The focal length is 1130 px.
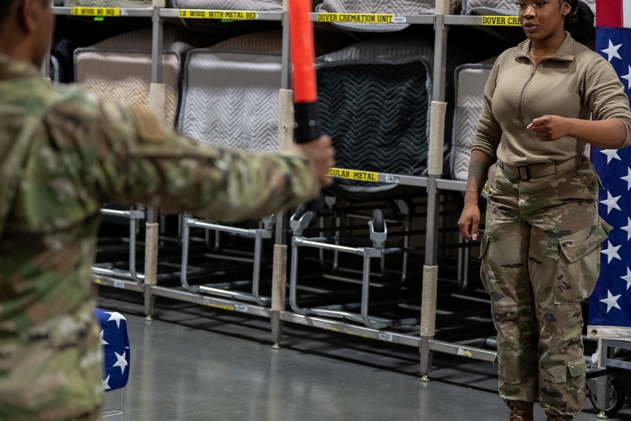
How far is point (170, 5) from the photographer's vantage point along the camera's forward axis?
693 centimetres

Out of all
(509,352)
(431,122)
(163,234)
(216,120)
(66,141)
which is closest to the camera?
(66,141)

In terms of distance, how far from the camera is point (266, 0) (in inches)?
251

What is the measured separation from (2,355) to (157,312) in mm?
5562

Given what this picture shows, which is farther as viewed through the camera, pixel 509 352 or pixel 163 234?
pixel 163 234

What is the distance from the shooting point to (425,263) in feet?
18.6

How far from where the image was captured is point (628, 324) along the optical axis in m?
4.86

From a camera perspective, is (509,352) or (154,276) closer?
(509,352)

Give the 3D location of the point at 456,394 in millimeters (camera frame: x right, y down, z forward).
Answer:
(671, 878, 5397)

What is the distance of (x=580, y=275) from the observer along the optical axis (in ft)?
13.7

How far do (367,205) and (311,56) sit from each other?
6158 millimetres

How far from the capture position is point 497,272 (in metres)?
4.29

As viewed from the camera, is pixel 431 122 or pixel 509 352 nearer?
pixel 509 352

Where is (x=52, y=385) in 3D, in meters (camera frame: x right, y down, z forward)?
(-0.40, 0.27, 1.76)

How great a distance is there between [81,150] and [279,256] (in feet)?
15.2

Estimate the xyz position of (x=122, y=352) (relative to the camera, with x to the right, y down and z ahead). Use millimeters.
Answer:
(-749, 551, 4418)

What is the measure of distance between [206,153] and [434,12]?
3933 mm

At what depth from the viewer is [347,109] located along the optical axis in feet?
19.4

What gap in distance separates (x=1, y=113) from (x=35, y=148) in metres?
0.08

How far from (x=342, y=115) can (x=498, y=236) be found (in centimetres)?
188

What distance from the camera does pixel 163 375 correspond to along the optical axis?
5.63m

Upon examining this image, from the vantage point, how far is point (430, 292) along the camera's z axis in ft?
18.4

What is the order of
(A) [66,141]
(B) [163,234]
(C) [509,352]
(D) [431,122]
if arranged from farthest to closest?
(B) [163,234] → (D) [431,122] → (C) [509,352] → (A) [66,141]
